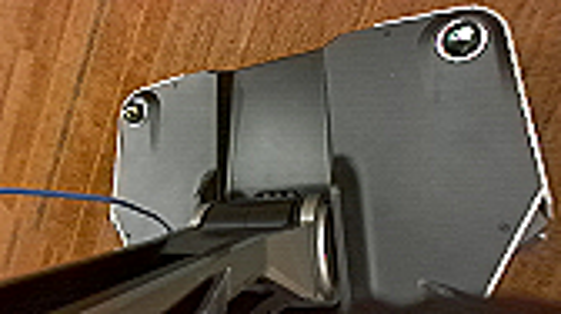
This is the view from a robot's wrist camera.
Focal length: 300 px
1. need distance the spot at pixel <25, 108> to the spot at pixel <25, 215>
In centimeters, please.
That's roughly 40.8 centimeters.
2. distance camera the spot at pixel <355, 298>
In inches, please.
14.3 inches, roughly.
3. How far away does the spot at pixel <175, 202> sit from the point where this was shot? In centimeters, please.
That's 50.8 centimeters.
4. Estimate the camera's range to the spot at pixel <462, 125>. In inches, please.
I'd say 14.5 inches.
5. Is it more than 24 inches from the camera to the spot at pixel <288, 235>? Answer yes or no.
No
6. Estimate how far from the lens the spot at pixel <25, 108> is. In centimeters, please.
I'd estimate 114.8 centimeters.
